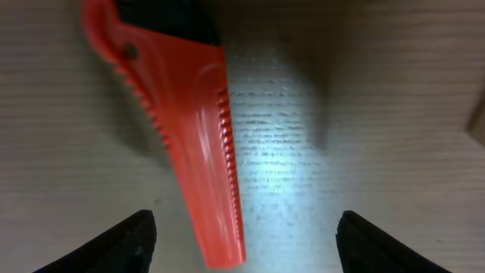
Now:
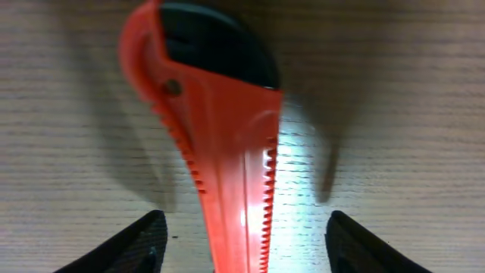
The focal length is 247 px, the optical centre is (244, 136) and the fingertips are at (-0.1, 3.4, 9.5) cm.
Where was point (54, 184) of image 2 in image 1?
[55, 140]
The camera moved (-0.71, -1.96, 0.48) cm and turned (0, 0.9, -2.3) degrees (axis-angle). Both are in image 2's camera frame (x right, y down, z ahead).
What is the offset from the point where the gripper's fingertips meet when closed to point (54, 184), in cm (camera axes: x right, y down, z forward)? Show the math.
Match in image 1: (55, 140)
Lens distortion: small
Corrected for the turn = (55, 140) rotated by (0, -0.9, 2.3) degrees = (49, 132)
Disparity in y = 132 - 184 = -52 px
Pixels from centre = 132 - 136 = -4 px
Depth = (focal length * move down - pixels from centre * move ahead) / disparity = (247 * (-1.96) - (-4) * 0.48) / (-52) = (-484.12 - (-1.92)) / (-52) = -482.2 / (-52) = 9.3 cm
Right of the camera = (x - centre x) * depth / focal length = (54 - 244) * 9.3 / 247 = -7.2 cm
Down from the camera = (y - centre y) * depth / focal length = (184 - 136) * 9.3 / 247 = 1.8 cm
From the fingertips = (right, down, depth) - fingertips = (-7.2, 1.8, 9.3) - (-0.1, 3.4, 9.5) = (-7.1, -1.6, -0.2) cm
Would closing now pinch that exact spot? no
